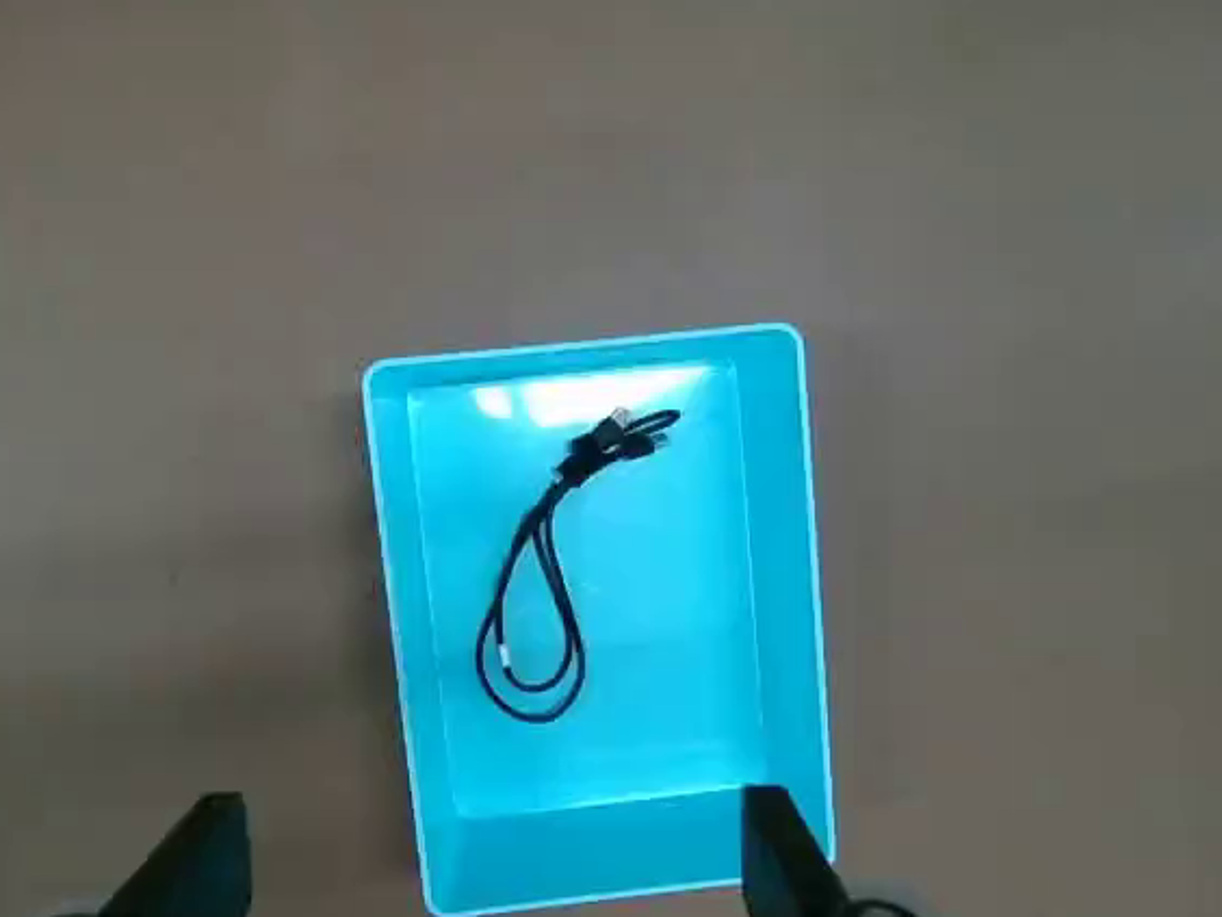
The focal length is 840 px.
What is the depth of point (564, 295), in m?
0.549
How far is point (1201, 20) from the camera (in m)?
0.551
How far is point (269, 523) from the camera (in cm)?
55.5
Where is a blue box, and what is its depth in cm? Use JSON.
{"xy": [687, 545], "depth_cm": 56.8}
